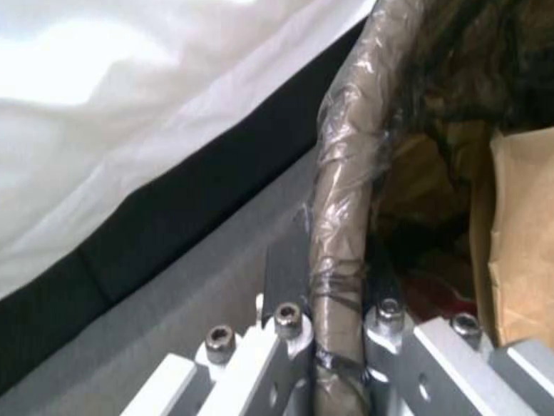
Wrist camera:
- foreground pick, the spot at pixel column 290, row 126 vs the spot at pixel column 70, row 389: The spot at pixel column 70, row 389
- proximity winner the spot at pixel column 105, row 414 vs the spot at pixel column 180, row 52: The spot at pixel column 180, row 52
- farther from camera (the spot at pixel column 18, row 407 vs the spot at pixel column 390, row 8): The spot at pixel column 18, row 407
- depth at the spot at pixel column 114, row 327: 38.1 centimetres
